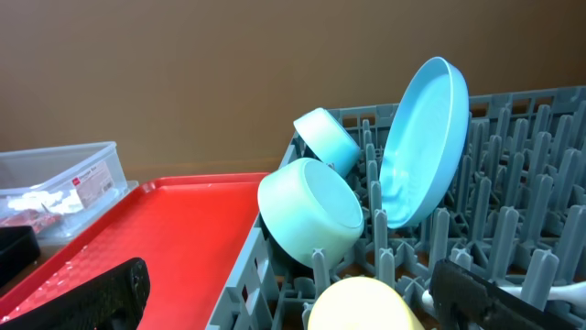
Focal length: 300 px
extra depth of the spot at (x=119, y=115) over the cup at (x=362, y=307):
51.5 cm
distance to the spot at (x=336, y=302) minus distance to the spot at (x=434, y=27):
-32.6 cm
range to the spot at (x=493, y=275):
27.9 cm
